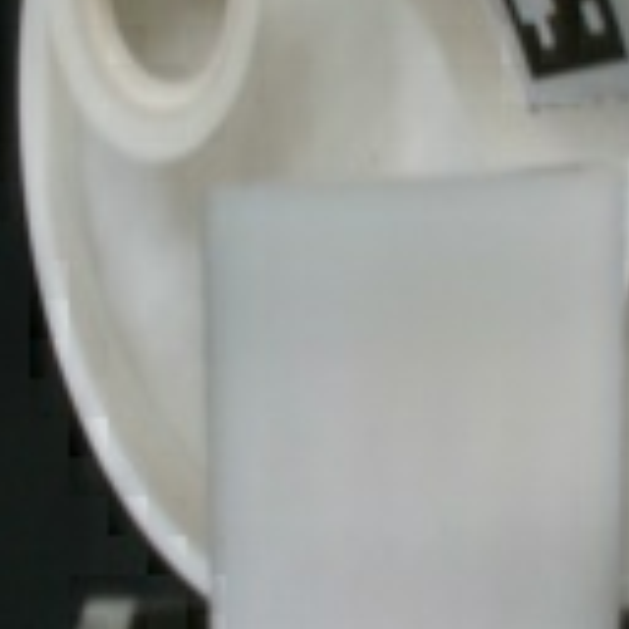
<question>In this picture, how far from the camera is the seat located at (90, 253)?
Options: 14.0 cm | 21.0 cm | 9.3 cm</question>
<answer>14.0 cm</answer>
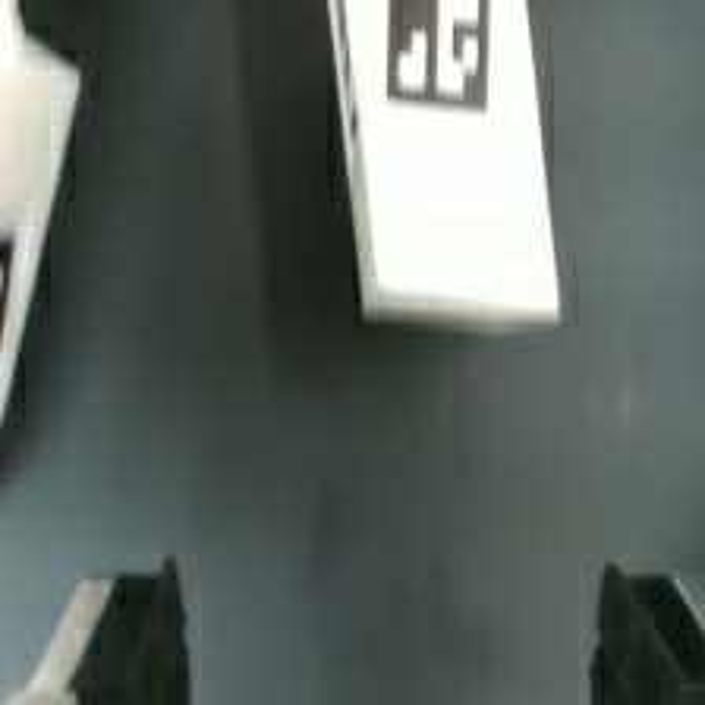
<question>In this picture, how far from the camera is the marker board located at (457, 158)?
Options: 34.7 cm | 18.1 cm | 9.5 cm | 66.6 cm</question>
<answer>9.5 cm</answer>
